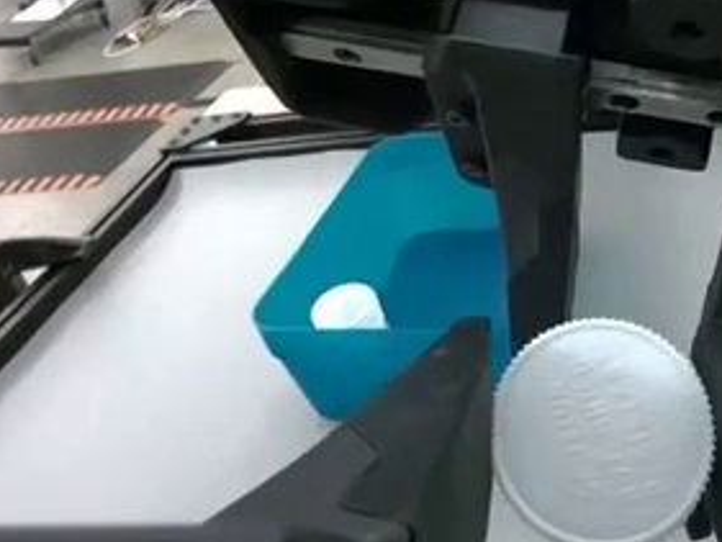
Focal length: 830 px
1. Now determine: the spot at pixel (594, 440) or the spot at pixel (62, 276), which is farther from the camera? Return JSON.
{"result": "spot at pixel (62, 276)"}
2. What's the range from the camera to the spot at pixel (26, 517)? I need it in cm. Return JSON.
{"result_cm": 43.7}
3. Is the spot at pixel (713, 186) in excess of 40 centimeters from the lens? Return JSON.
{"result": true}
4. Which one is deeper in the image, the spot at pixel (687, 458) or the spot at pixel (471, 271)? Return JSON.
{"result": "spot at pixel (471, 271)"}
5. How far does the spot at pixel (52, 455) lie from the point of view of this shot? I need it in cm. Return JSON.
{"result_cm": 46.9}
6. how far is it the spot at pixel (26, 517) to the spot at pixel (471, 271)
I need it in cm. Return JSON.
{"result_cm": 25.3}
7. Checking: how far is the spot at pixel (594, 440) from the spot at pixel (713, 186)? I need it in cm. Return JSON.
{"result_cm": 45.7}
